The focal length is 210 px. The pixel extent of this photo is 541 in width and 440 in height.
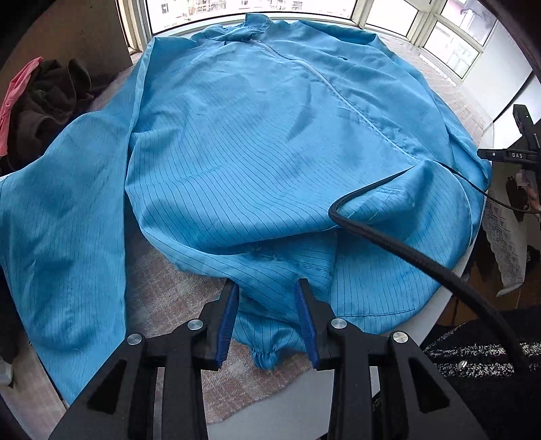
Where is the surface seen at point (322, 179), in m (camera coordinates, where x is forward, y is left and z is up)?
(0.162, -0.044, 0.041)

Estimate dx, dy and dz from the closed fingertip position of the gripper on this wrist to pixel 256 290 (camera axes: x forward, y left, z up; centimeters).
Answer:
(-1.4, 0.7, 0.0)

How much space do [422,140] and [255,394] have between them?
1.090 feet

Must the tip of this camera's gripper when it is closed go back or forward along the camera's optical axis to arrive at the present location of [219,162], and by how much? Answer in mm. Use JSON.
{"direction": "forward", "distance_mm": 34}

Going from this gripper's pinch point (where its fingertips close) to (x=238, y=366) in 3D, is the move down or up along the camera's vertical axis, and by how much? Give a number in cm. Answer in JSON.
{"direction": "down", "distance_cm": 6.5}

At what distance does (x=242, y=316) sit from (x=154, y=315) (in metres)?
0.071

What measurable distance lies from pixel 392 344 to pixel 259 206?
11.2 cm

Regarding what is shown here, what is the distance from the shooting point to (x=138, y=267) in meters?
0.142

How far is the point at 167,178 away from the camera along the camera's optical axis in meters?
0.150

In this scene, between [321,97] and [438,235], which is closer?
[438,235]

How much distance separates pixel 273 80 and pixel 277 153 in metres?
0.126

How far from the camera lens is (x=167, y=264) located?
0.146 meters

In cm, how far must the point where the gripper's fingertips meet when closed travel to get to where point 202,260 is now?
4.4

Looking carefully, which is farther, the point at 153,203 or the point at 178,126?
the point at 178,126

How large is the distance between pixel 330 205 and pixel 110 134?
0.232 meters

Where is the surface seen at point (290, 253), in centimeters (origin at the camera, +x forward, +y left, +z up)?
(13.6, -1.5, -1.6)

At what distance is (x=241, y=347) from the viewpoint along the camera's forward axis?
134mm

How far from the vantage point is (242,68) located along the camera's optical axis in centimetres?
21.8

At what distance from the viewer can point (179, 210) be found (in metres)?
0.130

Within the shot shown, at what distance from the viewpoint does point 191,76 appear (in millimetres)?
205

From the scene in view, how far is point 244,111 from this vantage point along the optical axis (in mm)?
190

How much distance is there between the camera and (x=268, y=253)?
13.5 centimetres

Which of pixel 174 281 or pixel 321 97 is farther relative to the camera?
pixel 321 97

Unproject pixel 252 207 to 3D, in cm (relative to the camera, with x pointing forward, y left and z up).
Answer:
(13.7, 1.1, 1.5)

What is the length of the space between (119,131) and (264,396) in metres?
0.282
